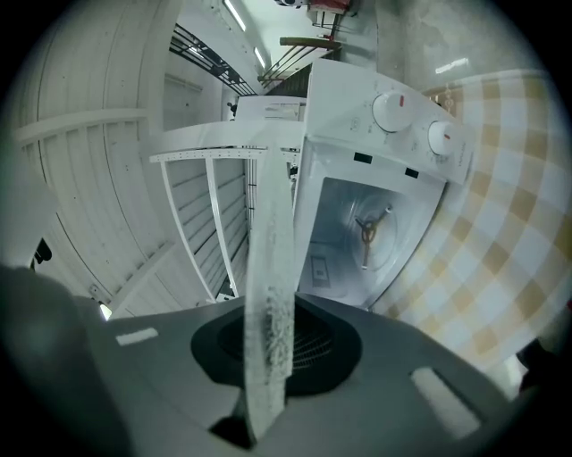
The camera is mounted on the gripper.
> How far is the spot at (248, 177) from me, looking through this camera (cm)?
130.8
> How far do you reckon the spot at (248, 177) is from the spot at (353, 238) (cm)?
120.3
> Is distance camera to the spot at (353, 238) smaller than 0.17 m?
No.
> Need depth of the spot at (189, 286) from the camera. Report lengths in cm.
242.7
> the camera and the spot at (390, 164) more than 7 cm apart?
Yes.
